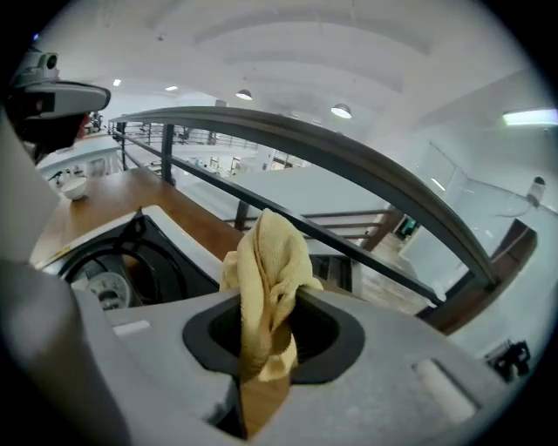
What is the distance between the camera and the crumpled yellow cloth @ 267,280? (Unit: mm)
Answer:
82 millimeters
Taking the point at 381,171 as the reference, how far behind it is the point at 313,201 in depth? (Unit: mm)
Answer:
1591 millimeters
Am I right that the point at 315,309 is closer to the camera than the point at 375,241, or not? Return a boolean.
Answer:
true
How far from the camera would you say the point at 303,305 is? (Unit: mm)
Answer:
77 millimeters
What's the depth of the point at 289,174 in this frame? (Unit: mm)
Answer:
1836 millimeters
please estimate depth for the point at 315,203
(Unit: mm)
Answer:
1796 millimeters
